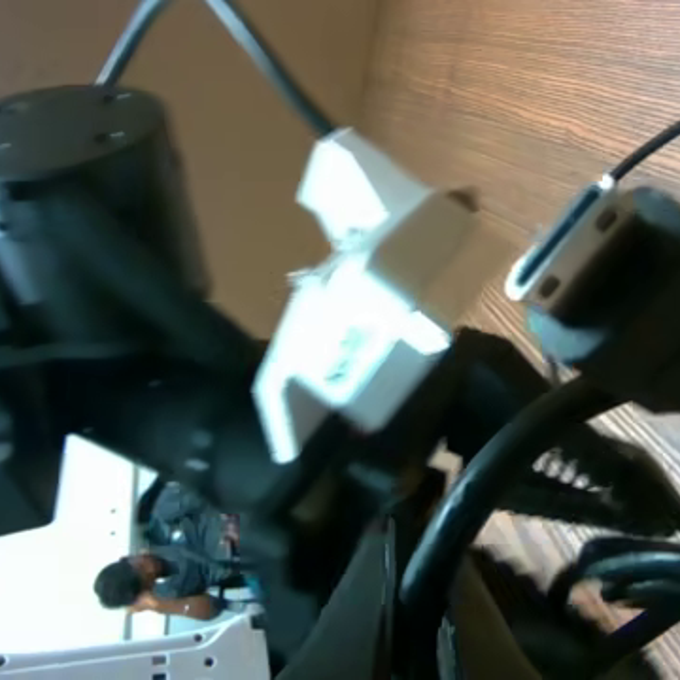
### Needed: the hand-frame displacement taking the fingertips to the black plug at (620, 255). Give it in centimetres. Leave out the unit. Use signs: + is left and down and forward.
(-3.3, -4.2, +2.5)

